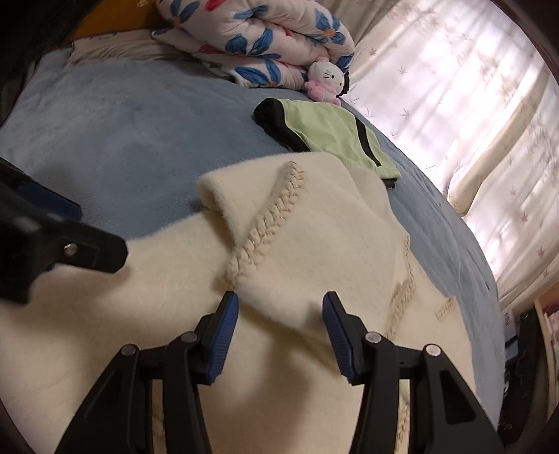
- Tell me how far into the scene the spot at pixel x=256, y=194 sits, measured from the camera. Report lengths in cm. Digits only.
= 16.8
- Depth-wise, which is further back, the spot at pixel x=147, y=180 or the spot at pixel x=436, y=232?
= spot at pixel x=436, y=232
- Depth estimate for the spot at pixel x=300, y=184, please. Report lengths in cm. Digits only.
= 18.4
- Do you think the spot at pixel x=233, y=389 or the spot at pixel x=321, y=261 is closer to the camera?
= spot at pixel x=233, y=389
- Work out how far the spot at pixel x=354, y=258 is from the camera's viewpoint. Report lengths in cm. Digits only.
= 17.1
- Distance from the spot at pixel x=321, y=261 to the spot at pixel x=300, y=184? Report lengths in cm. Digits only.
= 7.1
